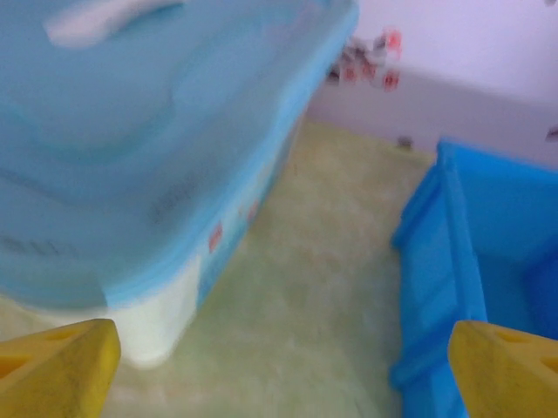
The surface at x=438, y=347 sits 20.6 centimetres from the camera.
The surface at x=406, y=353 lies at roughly 26.2 centimetres from the camera.
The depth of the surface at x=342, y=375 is 26.0 centimetres.
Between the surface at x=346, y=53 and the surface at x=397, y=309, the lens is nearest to the surface at x=397, y=309.
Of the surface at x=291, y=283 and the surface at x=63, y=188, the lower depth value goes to the surface at x=63, y=188.
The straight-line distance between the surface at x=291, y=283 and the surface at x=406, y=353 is 10.7 centimetres.
